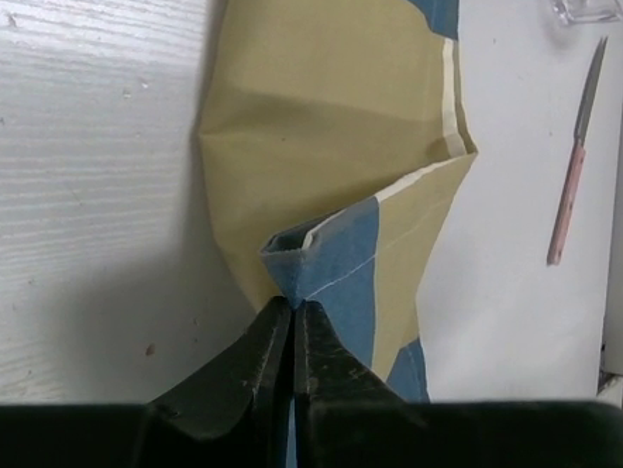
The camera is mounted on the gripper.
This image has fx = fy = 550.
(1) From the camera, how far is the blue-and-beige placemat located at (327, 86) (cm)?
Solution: 27.0 centimetres
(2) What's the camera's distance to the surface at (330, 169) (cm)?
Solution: 28.0 centimetres
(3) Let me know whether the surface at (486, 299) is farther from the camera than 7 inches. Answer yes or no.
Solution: Yes
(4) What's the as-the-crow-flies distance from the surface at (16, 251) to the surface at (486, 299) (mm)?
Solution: 341 millimetres
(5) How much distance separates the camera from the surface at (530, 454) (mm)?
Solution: 31 millimetres
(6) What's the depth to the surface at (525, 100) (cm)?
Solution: 43.9 centimetres
